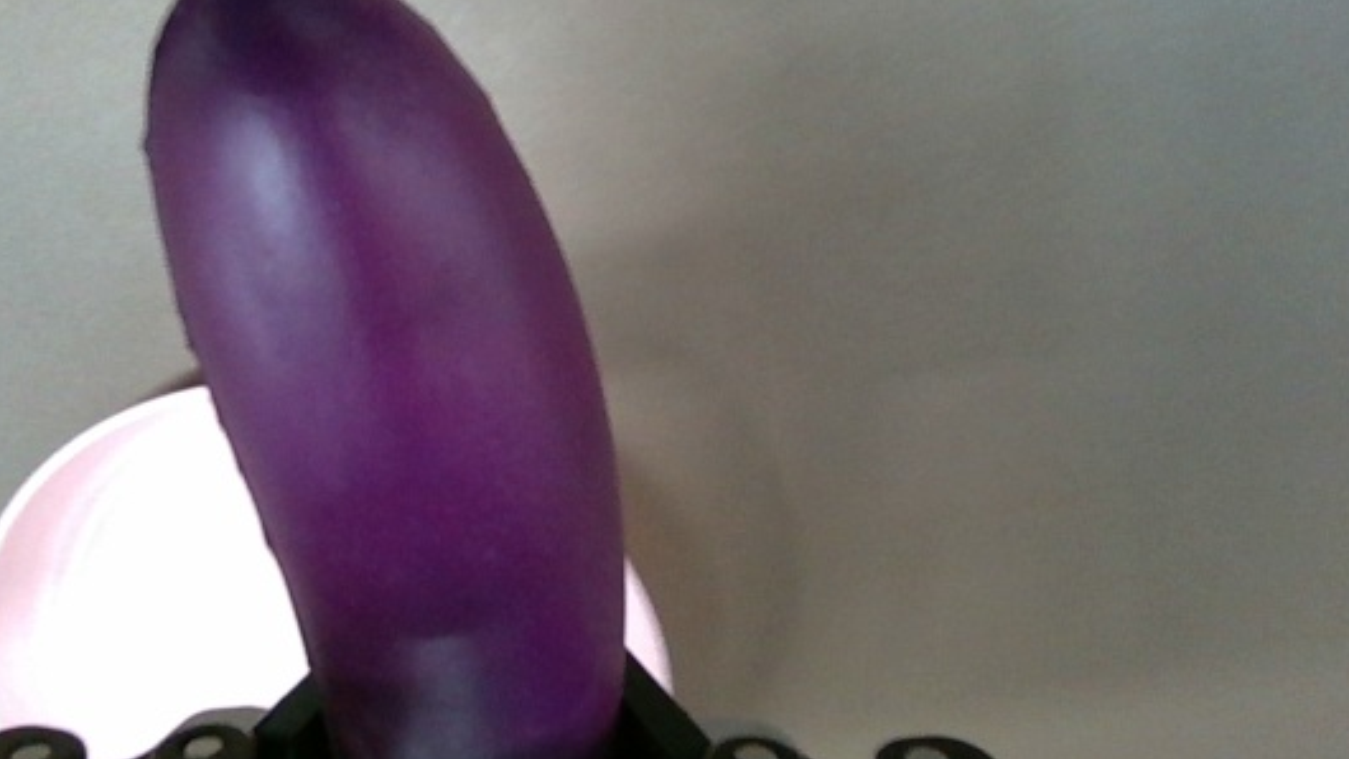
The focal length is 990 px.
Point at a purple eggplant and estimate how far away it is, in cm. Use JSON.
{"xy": [375, 294], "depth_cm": 8.7}
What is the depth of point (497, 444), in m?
0.097
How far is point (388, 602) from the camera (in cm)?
10.3
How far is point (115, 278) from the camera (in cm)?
27.0
